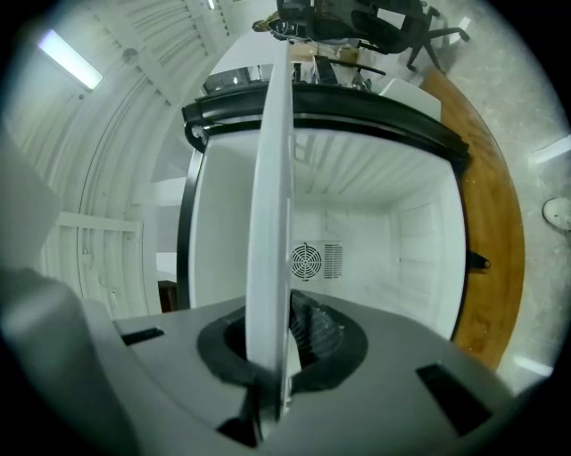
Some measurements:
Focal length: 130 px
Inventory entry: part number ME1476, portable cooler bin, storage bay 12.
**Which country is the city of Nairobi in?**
Kenya

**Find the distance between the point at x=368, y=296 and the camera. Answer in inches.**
13.2 inches

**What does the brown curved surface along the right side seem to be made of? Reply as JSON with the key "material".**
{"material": "wood"}

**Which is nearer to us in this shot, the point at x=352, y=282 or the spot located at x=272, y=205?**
the spot located at x=272, y=205

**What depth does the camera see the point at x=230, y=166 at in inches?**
7.9 inches

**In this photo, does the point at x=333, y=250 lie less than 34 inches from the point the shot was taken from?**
yep

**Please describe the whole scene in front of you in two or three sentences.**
A fisheye view looks into an open, empty white container with a dark rim and a round vent on its inner wall. A pale upright panel runs down the middle of the view, with grey gripper parts below. Around it are a wooden surface, a light-coloured floor, a black office chair and a white ridged wall or ceiling with a bright light.

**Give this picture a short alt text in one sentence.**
Fisheye wrist-camera view into an empty white bin with a dark rim.

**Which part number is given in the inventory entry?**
ME1476

